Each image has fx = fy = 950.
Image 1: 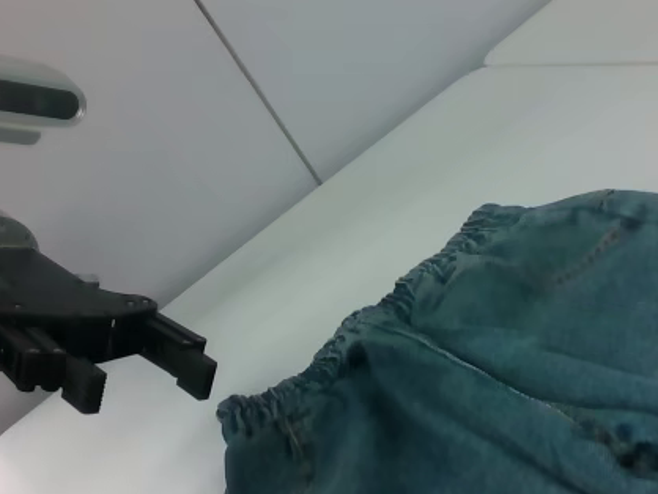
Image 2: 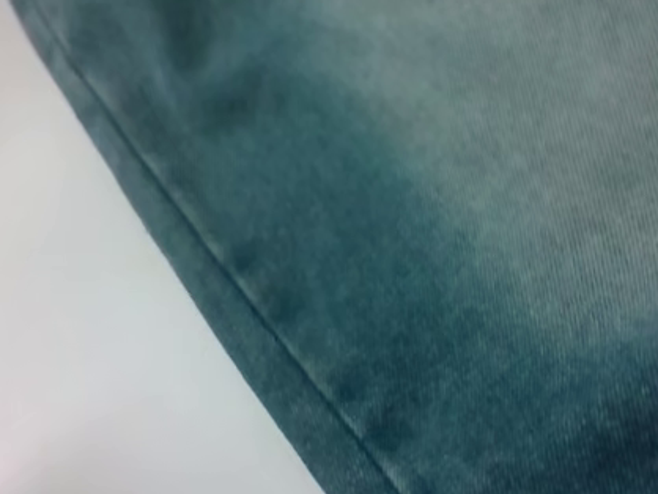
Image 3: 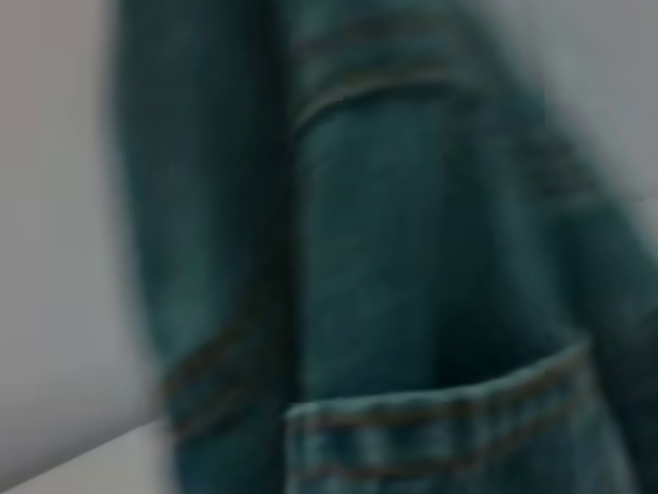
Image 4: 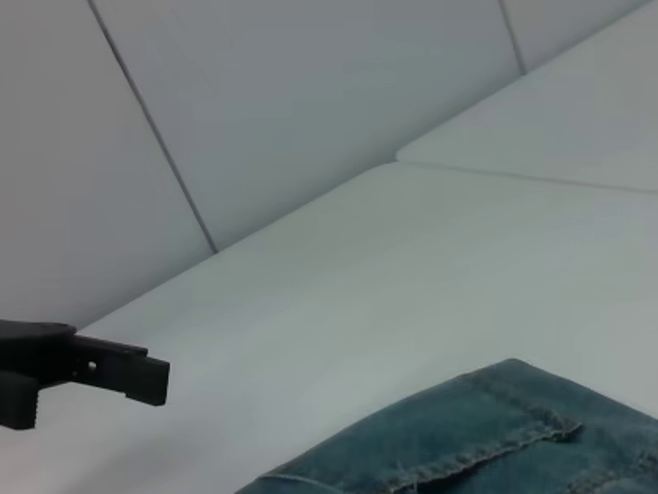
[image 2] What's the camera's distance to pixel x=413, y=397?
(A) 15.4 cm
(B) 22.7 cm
(B) 22.7 cm
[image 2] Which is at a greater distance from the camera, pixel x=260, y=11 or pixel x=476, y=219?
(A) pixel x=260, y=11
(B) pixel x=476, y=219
(A) pixel x=260, y=11
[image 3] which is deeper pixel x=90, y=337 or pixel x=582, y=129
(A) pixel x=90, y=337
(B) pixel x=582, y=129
(B) pixel x=582, y=129
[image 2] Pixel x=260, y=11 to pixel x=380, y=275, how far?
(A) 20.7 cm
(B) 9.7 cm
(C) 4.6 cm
(B) 9.7 cm
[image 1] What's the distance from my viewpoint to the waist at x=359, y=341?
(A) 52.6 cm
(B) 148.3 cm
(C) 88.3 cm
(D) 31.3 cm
(A) 52.6 cm
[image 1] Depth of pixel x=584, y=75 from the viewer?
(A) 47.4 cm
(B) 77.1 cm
(B) 77.1 cm
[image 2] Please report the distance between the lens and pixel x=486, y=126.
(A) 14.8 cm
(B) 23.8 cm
(B) 23.8 cm
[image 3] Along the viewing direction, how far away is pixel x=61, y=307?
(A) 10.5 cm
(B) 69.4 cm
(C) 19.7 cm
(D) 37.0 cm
(B) 69.4 cm
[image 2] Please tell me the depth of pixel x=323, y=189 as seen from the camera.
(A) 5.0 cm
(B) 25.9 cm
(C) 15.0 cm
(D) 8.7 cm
(B) 25.9 cm
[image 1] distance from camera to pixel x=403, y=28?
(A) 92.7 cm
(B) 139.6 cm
(A) 92.7 cm
